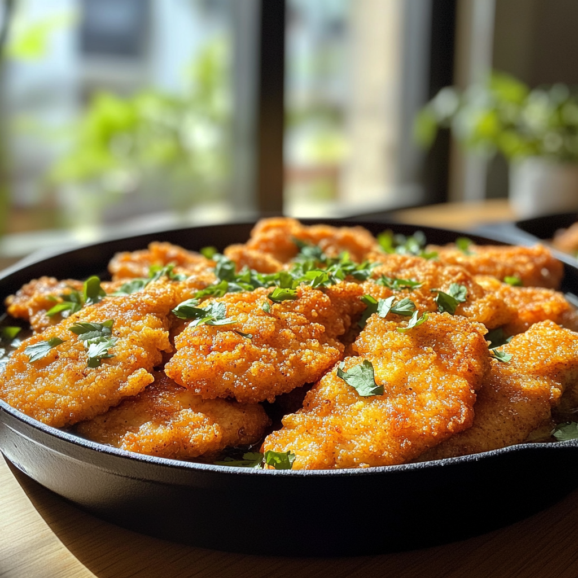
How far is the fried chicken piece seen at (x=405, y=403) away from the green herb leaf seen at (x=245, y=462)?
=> 3.0 inches
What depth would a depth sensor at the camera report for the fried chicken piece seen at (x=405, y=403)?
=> 17.6 inches
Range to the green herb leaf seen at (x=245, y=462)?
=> 17.6 inches
